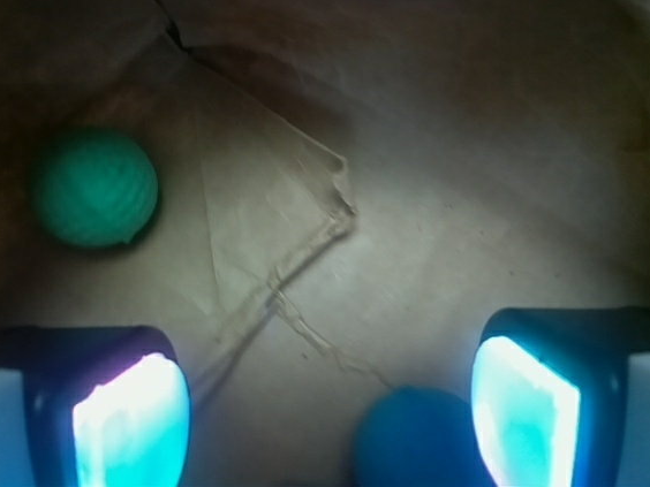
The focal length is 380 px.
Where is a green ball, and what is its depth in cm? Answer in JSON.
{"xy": [95, 189], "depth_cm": 11.3}
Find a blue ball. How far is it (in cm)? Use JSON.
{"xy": [413, 438], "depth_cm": 11.6}
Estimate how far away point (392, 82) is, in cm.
12.9
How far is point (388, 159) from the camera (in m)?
0.142
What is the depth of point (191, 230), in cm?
13.9
